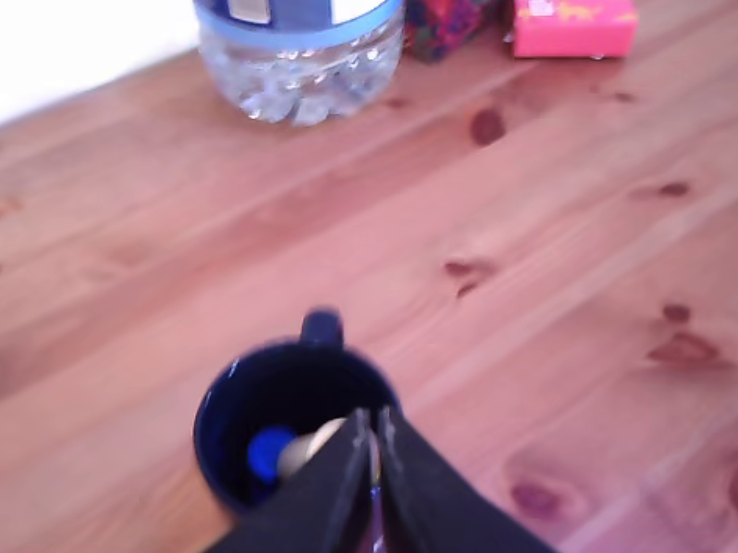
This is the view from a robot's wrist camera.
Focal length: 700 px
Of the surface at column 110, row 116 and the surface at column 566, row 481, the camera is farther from the surface at column 110, row 116.
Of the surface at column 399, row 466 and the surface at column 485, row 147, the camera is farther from the surface at column 485, row 147.
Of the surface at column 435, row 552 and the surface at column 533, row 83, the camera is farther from the surface at column 533, row 83.
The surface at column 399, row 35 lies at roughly 516 mm from the camera.
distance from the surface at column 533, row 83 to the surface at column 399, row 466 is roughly 501 mm
